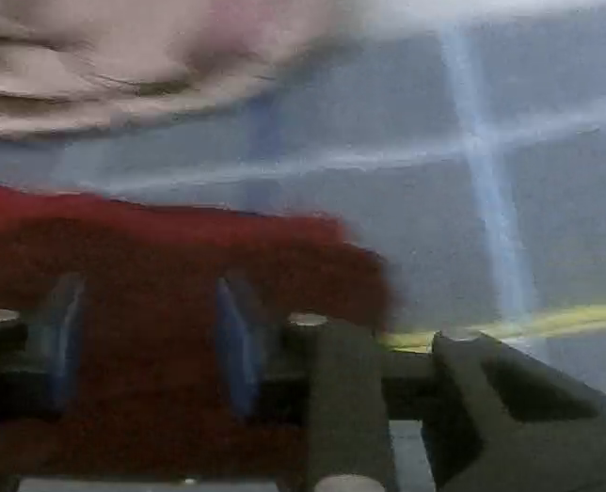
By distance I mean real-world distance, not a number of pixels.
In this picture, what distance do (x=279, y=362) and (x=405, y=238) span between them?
0.590 feet

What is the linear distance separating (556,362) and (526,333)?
1.6 cm

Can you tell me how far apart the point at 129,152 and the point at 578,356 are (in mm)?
243

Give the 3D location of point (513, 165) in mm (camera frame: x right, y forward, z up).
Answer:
(89, 286, 31)

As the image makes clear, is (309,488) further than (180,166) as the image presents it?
No

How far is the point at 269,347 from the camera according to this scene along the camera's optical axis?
9.9 centimetres

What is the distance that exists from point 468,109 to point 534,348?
0.446 ft

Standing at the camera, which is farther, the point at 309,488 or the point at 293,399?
the point at 293,399

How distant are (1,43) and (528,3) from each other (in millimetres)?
317

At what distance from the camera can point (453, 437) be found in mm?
83

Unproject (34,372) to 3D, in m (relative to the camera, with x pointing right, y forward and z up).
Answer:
(-0.034, 0.087, -0.018)

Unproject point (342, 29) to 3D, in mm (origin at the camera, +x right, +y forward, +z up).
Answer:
(25, 380, 119)

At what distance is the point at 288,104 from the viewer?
1.164 feet

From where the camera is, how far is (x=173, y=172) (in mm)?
336

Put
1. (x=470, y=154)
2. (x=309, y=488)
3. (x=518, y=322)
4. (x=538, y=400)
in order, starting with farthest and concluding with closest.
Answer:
(x=470, y=154) → (x=518, y=322) → (x=538, y=400) → (x=309, y=488)

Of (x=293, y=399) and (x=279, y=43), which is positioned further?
(x=279, y=43)

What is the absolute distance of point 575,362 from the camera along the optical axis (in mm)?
212

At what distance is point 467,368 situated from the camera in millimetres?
90

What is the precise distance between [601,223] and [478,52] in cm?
13.0

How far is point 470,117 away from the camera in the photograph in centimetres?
31.3

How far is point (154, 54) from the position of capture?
0.375 m

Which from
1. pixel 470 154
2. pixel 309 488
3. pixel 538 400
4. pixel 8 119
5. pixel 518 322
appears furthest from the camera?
pixel 8 119

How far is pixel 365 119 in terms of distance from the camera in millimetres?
331
